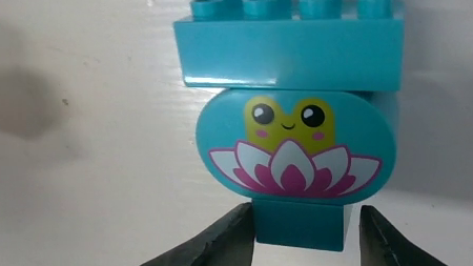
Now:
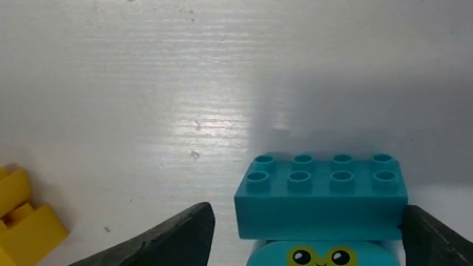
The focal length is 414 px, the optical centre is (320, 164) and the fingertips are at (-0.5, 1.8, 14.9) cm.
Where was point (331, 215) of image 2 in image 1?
[299, 49]
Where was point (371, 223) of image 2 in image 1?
[353, 63]
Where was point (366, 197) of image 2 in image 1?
[346, 21]
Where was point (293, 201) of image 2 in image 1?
[248, 28]
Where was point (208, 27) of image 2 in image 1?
out of view
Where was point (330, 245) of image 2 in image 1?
[299, 97]
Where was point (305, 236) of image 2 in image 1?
[265, 81]
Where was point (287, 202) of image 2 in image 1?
[240, 29]
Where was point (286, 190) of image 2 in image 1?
[240, 14]
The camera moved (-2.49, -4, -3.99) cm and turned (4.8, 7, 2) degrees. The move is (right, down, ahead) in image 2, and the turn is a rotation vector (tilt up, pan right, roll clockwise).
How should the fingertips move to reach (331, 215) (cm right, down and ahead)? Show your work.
In image 1: (299, 49)
Lens distortion: small
Without the rotation = (299, 49) rotated by (-4.8, -7, -2) degrees = (245, 86)
Disparity in y = 86 - 215 = -129 px
Pixels from centre = 86 - 164 = -78 px
Depth = (focal length · move down - pixels from centre · move ahead) / disparity = (414 · (-4) - (-78) · (-3.99)) / (-129) = (-1656 - 311.22) / (-129) = -1967.22 / (-129) = 15.2 cm
Right of the camera = (x - centre x) · depth / focal length = (331 - 320) · 15.2 / 414 = 0.4 cm
Down from the camera = (y - centre y) · depth / focal length = (215 - 164) · 15.2 / 414 = 1.9 cm
Offset = (right, down, depth) - fingertips = (0.4, 1.9, 15.2) - (-0.5, 1.8, 14.9) = (0.9, 0.1, 0.3) cm
Would the fingertips close on that exact spot? yes
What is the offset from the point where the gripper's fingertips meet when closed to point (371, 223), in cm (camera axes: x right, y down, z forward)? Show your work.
In image 1: (353, 63)
Lens distortion: small
Without the rotation = (353, 63) rotated by (-4.8, -7, -2) degrees = (299, 99)
Disparity in y = 99 - 223 = -124 px
Pixels from centre = 99 - 164 = -65 px
Depth = (focal length · move down - pixels from centre · move ahead) / disparity = (414 · (-4) - (-65) · (-3.99)) / (-124) = (-1656 - 259.35) / (-124) = -1915.35 / (-124) = 15.4 cm
Right of the camera = (x - centre x) · depth / focal length = (371 - 320) · 15.4 / 414 = 1.9 cm
Down from the camera = (y - centre y) · depth / focal length = (223 - 164) · 15.4 / 414 = 2.2 cm
Offset = (right, down, depth) - fingertips = (1.9, 2.2, 15.4) - (-0.5, 1.8, 14.9) = (2.4, 0.4, 0.5) cm
Would the fingertips close on that exact spot? maybe
